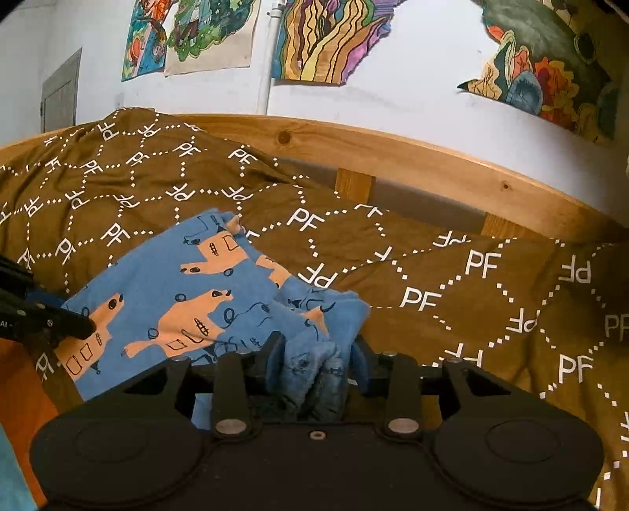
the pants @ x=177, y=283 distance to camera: 20.5 cm
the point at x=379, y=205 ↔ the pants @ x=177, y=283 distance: 25.6 cm
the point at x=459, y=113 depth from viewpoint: 31.7 cm
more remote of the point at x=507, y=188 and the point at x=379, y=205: the point at x=379, y=205
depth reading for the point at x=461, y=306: 23.5 cm
